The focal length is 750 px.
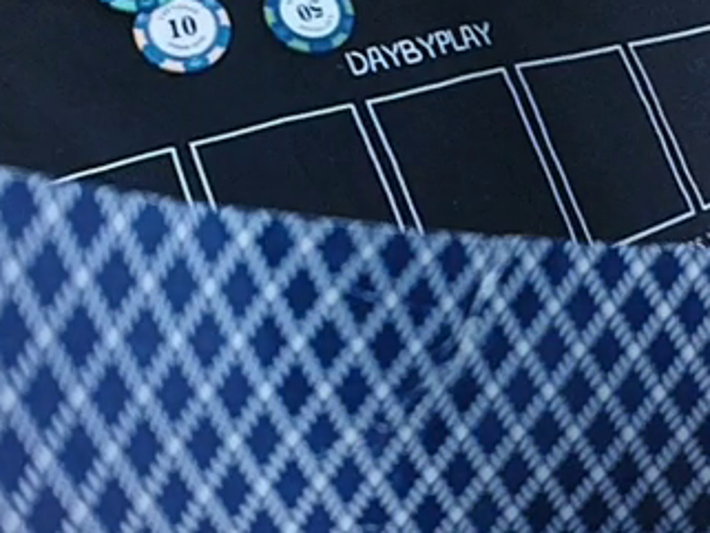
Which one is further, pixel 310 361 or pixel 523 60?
pixel 523 60

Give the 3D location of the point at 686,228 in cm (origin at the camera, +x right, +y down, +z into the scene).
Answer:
(16.3, -1.8, 34.4)

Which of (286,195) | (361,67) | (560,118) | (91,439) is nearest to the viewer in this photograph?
(91,439)

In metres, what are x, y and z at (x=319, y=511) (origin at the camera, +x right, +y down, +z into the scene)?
(-0.003, 0.017, 0.049)

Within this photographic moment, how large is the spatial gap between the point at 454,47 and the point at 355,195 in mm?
89

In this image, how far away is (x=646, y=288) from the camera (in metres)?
0.054

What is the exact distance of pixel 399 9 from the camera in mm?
324

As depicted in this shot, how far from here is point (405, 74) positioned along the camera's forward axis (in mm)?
318

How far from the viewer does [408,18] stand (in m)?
0.324

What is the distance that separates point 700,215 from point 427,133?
15.0 cm

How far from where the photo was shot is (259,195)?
0.930ft

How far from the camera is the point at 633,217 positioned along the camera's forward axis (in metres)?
0.336

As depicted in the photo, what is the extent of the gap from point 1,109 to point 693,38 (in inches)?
13.78

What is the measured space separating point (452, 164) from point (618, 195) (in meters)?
0.086

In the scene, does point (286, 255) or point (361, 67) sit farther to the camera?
point (361, 67)

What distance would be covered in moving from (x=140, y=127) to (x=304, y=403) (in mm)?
247

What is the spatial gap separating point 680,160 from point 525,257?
34.1 cm

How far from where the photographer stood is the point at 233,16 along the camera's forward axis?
299 millimetres

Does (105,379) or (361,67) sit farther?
(361,67)

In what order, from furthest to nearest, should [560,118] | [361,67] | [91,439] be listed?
[560,118], [361,67], [91,439]

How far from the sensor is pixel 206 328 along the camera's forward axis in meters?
0.047

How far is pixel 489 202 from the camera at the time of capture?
0.314 m

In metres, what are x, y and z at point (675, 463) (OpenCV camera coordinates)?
(0.025, 0.016, 0.054)
